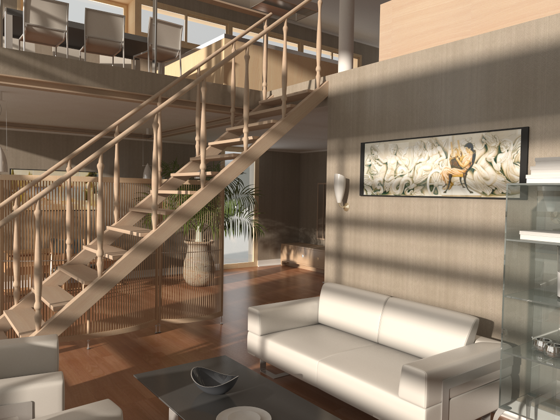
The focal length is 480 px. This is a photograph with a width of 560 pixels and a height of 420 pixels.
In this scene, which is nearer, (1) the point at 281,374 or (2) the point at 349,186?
(1) the point at 281,374

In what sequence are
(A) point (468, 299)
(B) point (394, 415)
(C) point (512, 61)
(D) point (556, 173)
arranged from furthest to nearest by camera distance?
(A) point (468, 299) → (C) point (512, 61) → (B) point (394, 415) → (D) point (556, 173)

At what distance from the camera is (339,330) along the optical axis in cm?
400

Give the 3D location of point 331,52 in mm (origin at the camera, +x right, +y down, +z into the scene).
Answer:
(1155, -3514, 10839)

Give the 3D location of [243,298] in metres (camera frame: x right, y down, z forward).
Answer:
(-0.52, 1.26, 6.94)

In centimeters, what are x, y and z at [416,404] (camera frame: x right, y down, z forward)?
(75, 107, 267)

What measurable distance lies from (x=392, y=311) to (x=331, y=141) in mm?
1896

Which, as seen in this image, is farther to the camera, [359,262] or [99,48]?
[99,48]

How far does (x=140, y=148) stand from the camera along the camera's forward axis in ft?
27.4

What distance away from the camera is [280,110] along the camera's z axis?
15.9 feet

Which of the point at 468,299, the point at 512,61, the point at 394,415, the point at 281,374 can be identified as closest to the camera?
the point at 394,415

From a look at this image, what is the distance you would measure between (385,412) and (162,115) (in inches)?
183

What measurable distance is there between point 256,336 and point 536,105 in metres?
2.65

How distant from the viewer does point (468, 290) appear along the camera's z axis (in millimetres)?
3621

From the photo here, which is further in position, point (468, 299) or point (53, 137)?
point (53, 137)

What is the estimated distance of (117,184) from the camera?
4.56 meters

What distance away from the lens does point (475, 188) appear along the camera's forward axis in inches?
140

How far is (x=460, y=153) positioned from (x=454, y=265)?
2.79 ft

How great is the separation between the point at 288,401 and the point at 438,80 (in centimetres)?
264

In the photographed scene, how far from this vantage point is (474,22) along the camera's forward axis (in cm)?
377

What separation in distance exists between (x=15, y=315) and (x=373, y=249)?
9.97 ft

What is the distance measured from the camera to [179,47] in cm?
584

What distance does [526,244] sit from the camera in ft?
9.45
